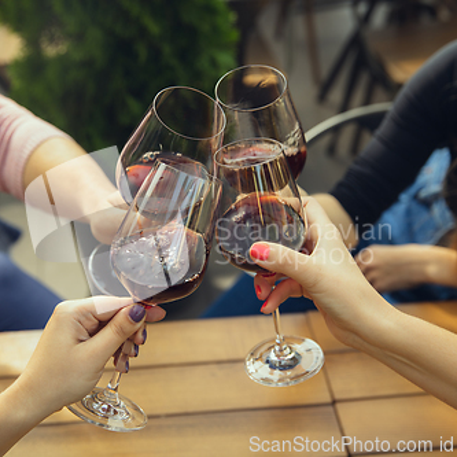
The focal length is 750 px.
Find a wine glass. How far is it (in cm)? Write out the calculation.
Location: (157, 264)
Opposite edges: (104, 426), (190, 168)
Apparent span = √((190 - 104)² + (426 - 168)²) = 272 px
Real span ≈ 21.0 cm
Depth = focal length × real span / apparent span = 750 × 21.0 / 272 = 57.9 cm
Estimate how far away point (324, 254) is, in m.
0.59
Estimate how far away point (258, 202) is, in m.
0.60
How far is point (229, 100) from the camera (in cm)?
68.3
